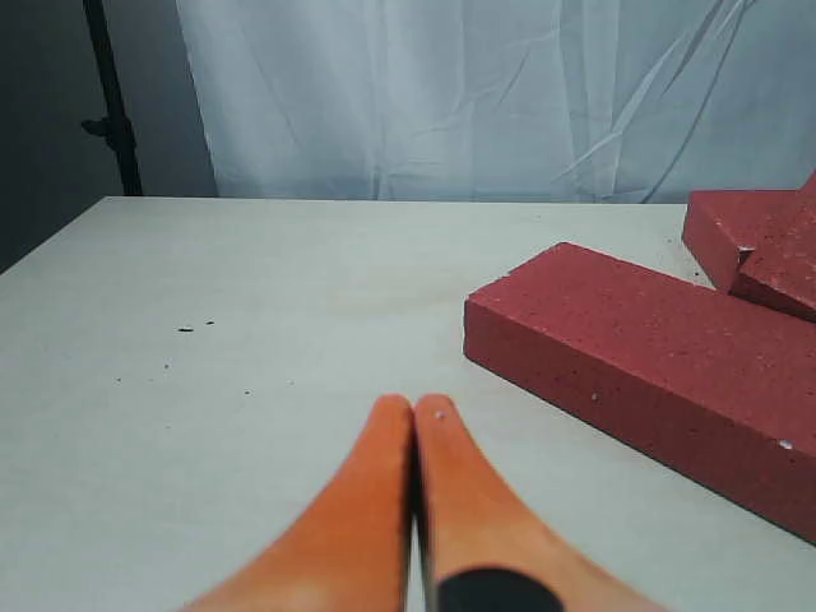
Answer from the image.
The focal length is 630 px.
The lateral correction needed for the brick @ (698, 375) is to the right.
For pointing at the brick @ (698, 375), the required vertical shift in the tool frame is down.
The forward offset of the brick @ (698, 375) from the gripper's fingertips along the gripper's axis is 21.0 cm.
